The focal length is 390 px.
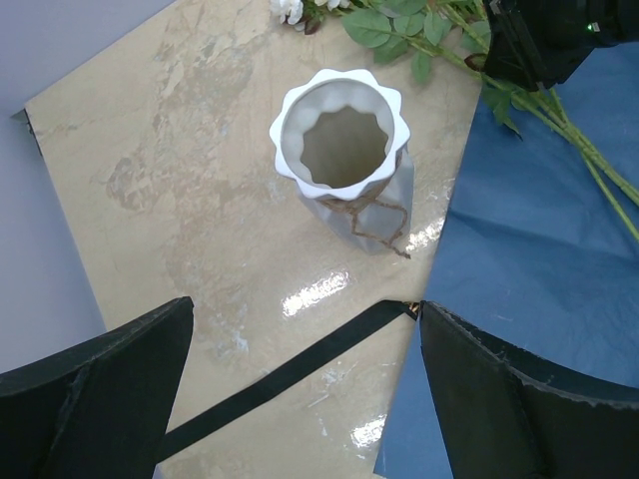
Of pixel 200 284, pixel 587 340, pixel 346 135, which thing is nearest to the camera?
pixel 346 135

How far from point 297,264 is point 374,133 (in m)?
0.238

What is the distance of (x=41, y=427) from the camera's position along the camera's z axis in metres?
0.068

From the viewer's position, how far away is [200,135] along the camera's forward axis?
486 millimetres

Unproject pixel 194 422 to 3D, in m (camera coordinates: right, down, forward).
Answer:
(-0.150, 0.205, 0.441)

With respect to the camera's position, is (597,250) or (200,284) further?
(200,284)

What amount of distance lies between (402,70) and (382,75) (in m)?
0.023

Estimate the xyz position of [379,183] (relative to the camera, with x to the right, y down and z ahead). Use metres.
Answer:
(0.027, -0.030, 0.196)

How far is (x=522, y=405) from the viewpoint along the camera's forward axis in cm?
7.2

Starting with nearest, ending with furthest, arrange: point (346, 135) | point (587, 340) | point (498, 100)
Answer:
point (346, 135) < point (587, 340) < point (498, 100)

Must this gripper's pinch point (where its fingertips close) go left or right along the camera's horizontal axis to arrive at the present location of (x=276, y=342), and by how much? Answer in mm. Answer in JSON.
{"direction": "left", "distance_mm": 47}

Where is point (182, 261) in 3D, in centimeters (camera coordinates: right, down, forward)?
(-17.4, 2.3, 46.9)

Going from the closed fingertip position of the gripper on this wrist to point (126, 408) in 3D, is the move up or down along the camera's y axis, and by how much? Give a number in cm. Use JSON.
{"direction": "down", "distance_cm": 1.7}

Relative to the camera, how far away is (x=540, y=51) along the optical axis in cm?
29.4

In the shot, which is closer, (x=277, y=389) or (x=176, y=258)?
(x=277, y=389)

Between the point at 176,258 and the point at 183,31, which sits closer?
the point at 176,258

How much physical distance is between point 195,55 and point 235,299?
321 mm

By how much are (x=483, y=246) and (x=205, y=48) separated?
1.381ft

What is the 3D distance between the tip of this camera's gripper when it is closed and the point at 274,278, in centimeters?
30.0

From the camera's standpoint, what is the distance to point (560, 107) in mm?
389

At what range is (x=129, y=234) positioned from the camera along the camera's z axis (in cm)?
48.9

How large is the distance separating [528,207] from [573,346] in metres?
0.141

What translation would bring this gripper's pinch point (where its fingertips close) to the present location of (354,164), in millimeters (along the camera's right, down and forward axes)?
(28, -78, 117)

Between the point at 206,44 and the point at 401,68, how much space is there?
25.6 cm

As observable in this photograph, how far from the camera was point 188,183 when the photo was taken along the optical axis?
0.481 metres

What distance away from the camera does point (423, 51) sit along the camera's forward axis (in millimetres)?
410

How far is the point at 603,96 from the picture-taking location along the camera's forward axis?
1.298ft
